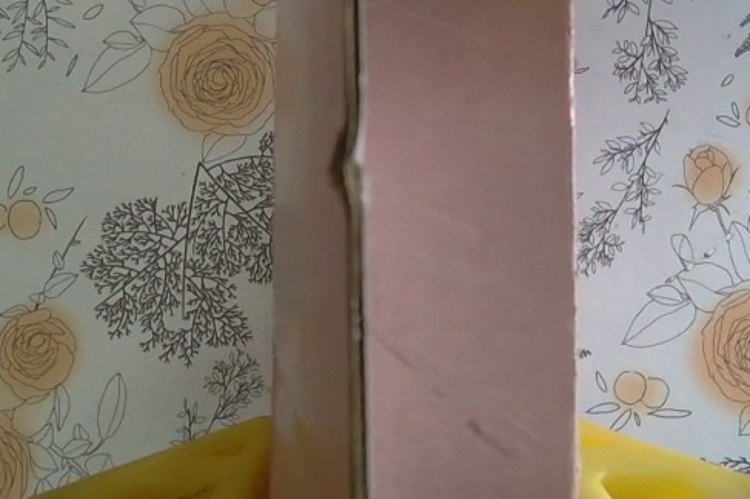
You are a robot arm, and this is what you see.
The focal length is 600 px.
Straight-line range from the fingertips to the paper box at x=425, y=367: 1.4 in.
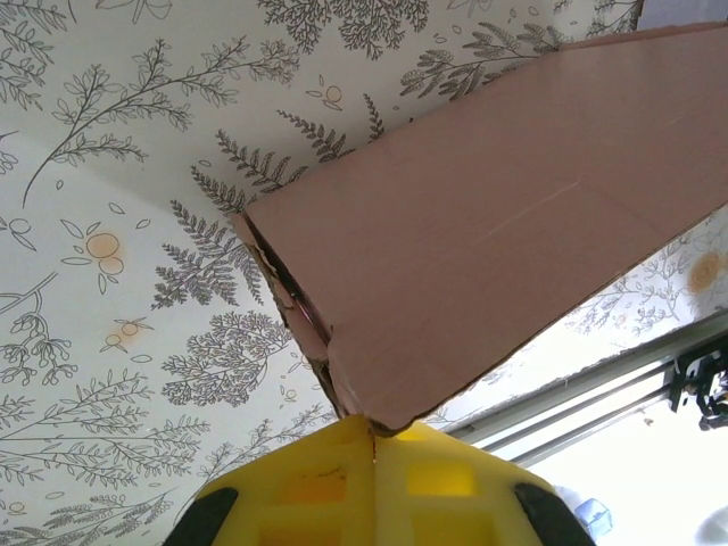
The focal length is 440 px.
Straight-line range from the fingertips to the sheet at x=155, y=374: 6.9 in.
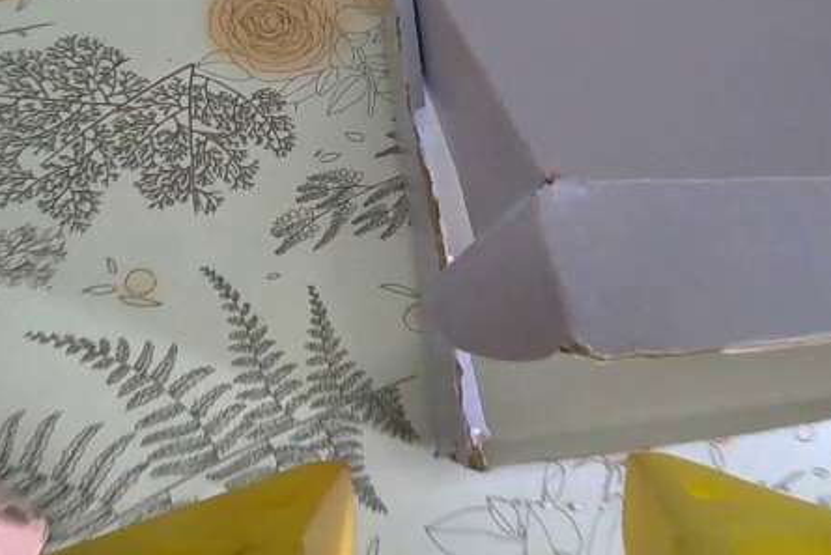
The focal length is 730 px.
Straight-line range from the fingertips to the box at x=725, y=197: 2.4 in.
